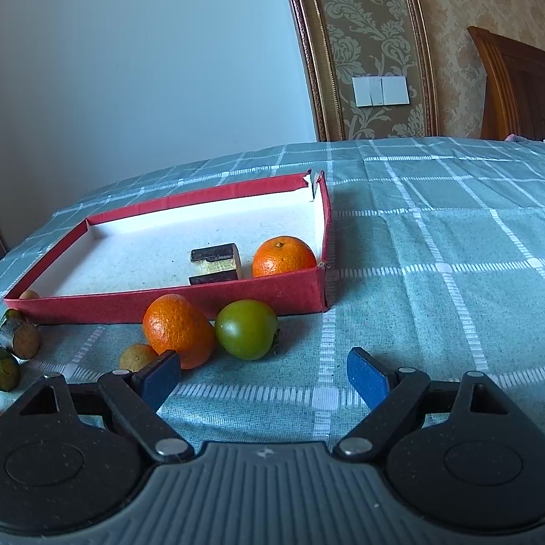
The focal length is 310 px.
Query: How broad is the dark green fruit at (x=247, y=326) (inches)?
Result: 1.3 inches
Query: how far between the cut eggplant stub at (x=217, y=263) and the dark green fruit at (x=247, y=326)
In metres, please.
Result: 0.070 metres
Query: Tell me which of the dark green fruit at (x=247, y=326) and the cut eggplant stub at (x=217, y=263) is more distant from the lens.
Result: the cut eggplant stub
